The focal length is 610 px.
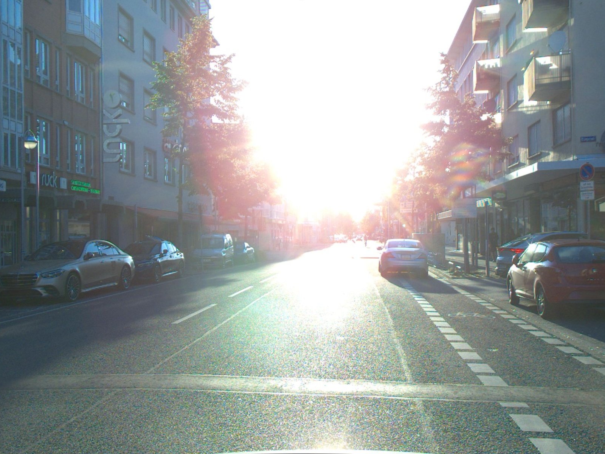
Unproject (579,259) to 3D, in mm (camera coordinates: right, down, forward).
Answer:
(5188, 584, 11467)

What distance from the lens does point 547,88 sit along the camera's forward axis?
24056 mm

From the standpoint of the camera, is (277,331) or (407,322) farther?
(407,322)

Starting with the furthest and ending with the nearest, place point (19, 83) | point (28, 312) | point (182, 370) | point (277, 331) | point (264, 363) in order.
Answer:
point (19, 83) > point (28, 312) > point (277, 331) > point (264, 363) > point (182, 370)

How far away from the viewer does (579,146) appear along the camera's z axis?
76.6 ft

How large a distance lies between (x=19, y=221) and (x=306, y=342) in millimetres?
15131

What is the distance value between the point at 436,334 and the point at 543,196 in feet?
64.0

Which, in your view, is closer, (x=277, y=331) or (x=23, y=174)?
(x=277, y=331)

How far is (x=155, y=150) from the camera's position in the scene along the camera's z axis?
34653 mm

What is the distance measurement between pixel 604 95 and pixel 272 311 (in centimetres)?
1682

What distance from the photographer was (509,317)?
1285 cm

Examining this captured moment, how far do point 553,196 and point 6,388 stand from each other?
82.4 feet

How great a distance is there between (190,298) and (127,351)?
26.6 ft

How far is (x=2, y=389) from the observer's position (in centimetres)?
680

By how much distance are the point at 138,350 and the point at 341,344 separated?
3.01 metres

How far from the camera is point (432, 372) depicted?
749 centimetres

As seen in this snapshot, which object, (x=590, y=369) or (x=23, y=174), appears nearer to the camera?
(x=590, y=369)

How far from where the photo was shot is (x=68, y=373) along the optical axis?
7474 mm

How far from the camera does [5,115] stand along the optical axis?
63.6 feet

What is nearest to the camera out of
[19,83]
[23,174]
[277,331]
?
[277,331]

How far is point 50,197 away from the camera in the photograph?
22753mm

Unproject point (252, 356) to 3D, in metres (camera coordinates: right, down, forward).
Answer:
(-0.67, 1.65, 8.20)

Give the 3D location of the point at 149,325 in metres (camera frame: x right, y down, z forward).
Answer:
(-2.90, 1.78, 11.53)
